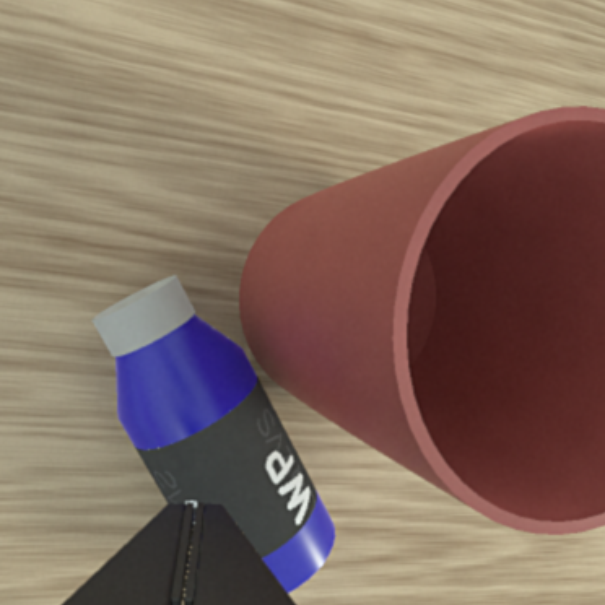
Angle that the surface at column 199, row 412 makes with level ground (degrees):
3
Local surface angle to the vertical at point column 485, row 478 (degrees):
0
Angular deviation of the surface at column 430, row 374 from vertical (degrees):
2
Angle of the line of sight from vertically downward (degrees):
22
